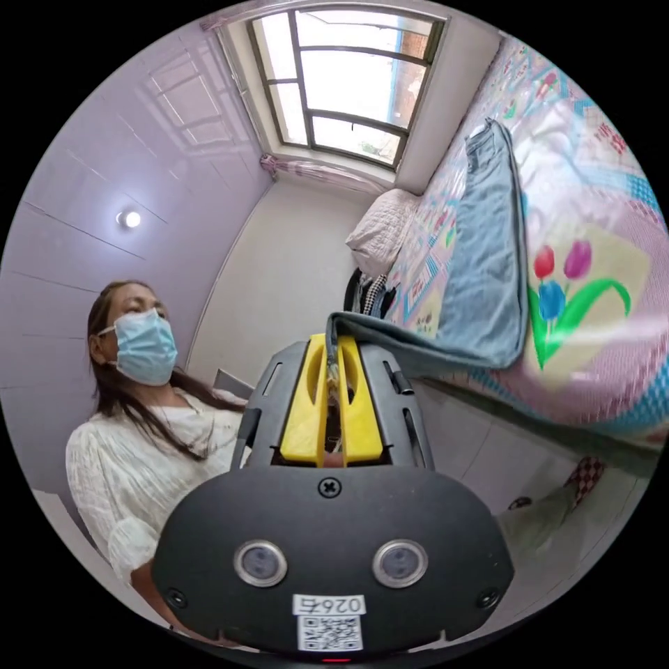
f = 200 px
From this vantage point, how far off is pixel column 302, row 285?
A: 3.6 feet B: 14.1 feet C: 7.2 feet D: 27.7 feet
C
Relative to the camera, is pixel column 273, row 239 farther off than pixel column 406, row 185?
A: Yes B: No
A
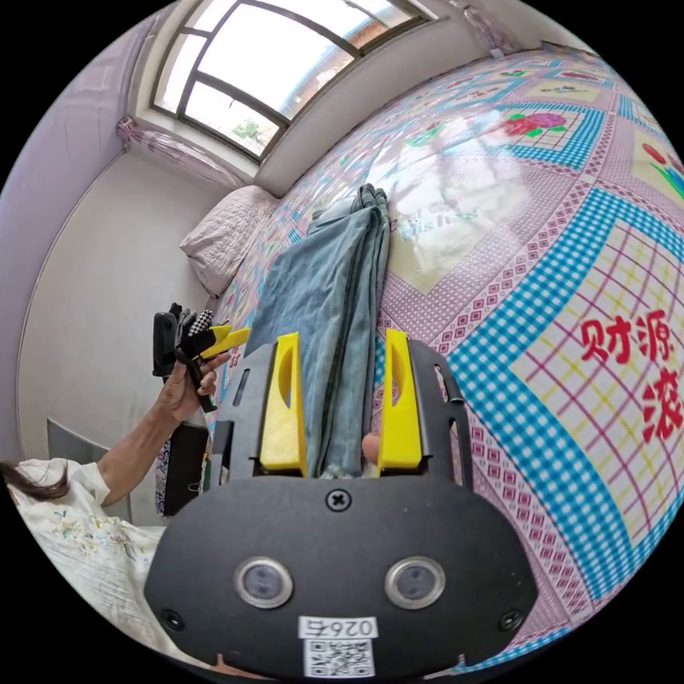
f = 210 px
From this vantage point, how far off is pixel column 325, row 329?
A: 1.2 feet B: 0.7 feet C: 3.6 feet D: 2.1 feet
B
Relative to the camera, is pixel column 401, row 179 farther off than pixel column 316, row 472?
A: Yes B: No
A
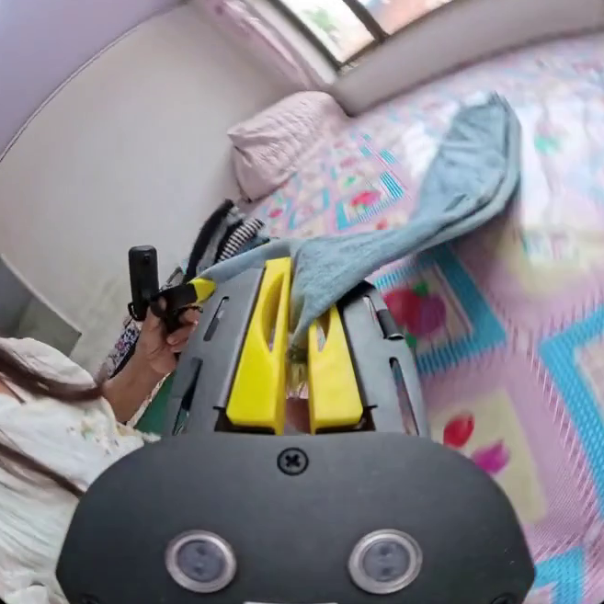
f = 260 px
From this vantage point, how far off is pixel column 87, row 106?
A: 1.1 feet B: 3.9 feet C: 1.6 feet D: 2.5 feet
B
Relative to the camera, is pixel column 231, row 156 farther off than pixel column 483, row 301?
A: No B: Yes
B
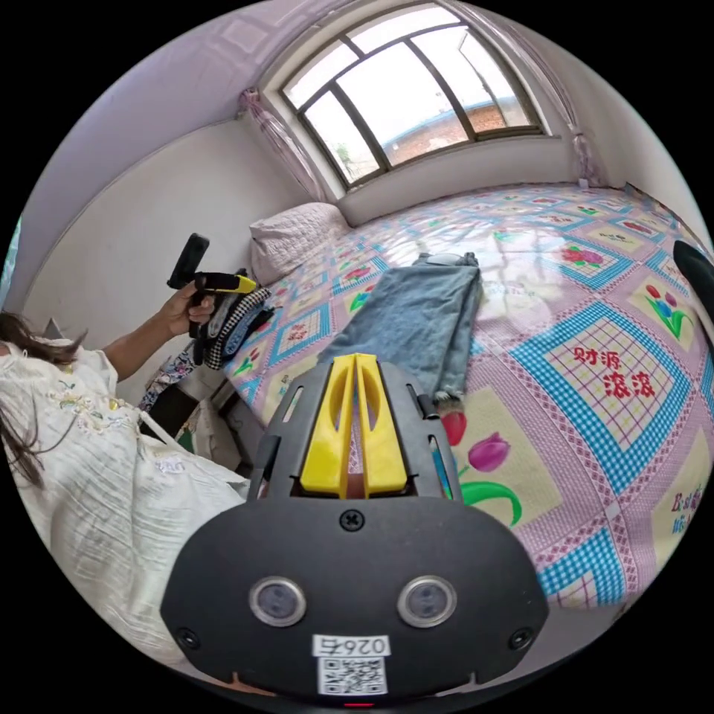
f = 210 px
From this vantage point, how far off is pixel column 535, row 459?
A: 2.6 feet B: 0.6 feet C: 1.2 feet D: 0.3 feet
B
Relative to the camera, is pixel column 235, row 263 farther off than pixel column 486, row 272?
A: No B: Yes
B
